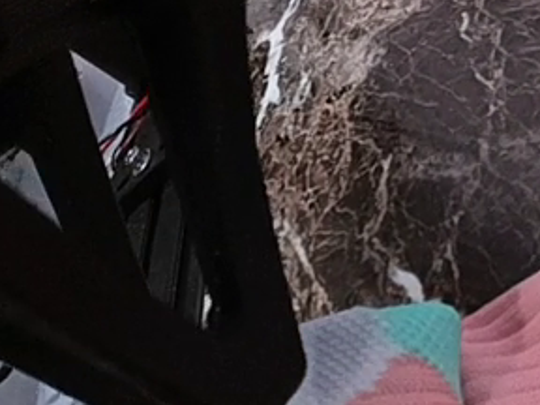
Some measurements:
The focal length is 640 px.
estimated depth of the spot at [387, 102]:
183 millimetres
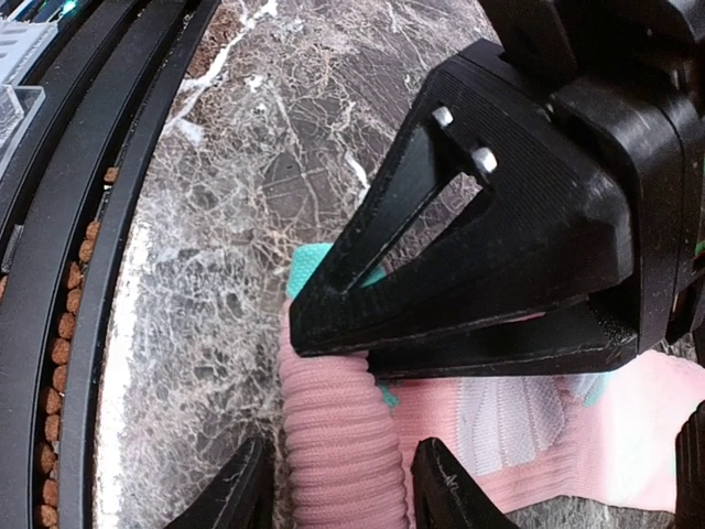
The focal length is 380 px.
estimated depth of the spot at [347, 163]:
150 millimetres
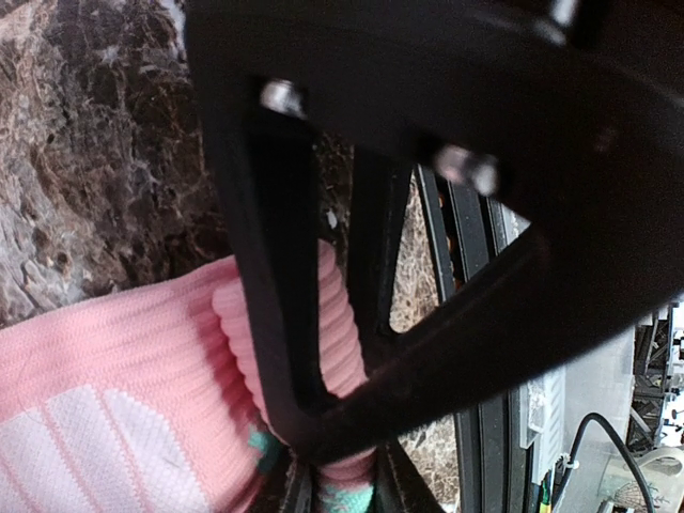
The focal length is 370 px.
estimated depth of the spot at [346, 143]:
113 millimetres
